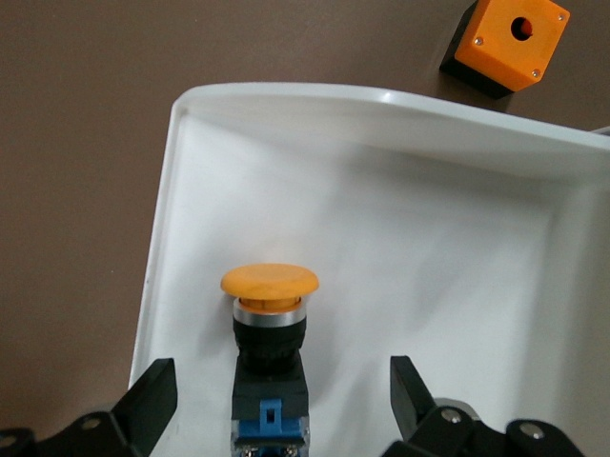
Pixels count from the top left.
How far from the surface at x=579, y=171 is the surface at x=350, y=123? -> approx. 102 millimetres
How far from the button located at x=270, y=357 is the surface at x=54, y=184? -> approx. 331 millimetres
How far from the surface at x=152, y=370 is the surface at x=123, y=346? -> approx. 282 millimetres
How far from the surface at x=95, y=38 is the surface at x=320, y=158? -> approx. 317 millimetres
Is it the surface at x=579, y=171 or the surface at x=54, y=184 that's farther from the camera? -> the surface at x=54, y=184
